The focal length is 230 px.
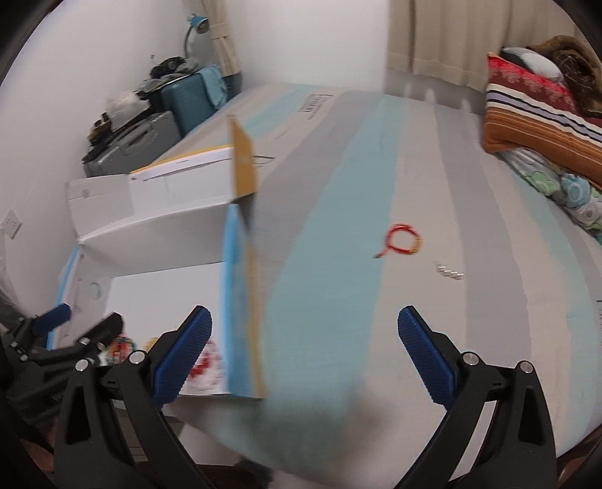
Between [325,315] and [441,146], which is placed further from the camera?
[441,146]

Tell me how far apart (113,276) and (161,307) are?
172 mm

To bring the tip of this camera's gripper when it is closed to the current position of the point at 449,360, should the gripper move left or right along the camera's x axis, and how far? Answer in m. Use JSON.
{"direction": "right", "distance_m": 0.050}

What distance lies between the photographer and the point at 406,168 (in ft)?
1.801

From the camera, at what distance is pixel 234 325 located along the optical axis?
204 mm

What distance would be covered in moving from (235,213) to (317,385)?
0.783ft

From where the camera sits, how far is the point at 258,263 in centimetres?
37.0

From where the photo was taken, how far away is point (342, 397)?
0.236 meters

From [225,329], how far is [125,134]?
99.7 centimetres

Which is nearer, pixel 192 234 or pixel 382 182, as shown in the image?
pixel 192 234

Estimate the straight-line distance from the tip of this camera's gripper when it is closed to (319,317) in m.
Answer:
0.188

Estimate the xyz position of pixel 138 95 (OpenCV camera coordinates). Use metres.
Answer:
(-0.756, -0.672, 0.667)

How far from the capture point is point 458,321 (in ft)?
0.905

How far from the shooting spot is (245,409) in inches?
9.11

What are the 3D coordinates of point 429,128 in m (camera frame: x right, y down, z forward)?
(0.465, -0.442, 0.710)

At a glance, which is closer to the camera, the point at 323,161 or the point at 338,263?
the point at 338,263

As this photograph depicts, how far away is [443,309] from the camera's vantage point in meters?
0.293

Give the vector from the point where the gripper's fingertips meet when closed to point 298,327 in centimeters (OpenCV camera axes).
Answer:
(-1.2, 7.4, 17.0)

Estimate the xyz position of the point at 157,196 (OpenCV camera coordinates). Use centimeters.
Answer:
(-37.1, -12.2, 48.1)

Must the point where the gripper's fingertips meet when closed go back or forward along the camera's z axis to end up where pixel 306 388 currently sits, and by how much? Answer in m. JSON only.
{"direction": "forward", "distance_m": 0.118}

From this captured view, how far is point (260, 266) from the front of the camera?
365mm

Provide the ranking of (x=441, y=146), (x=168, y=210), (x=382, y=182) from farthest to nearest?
(x=441, y=146) > (x=382, y=182) > (x=168, y=210)

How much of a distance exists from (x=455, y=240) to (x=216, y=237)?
422 mm

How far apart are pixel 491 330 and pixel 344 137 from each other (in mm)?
656

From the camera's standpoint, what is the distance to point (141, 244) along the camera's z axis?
0.314 metres

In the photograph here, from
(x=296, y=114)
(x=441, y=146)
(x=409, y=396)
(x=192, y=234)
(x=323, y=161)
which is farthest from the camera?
(x=296, y=114)

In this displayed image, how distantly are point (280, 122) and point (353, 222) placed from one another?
594 mm
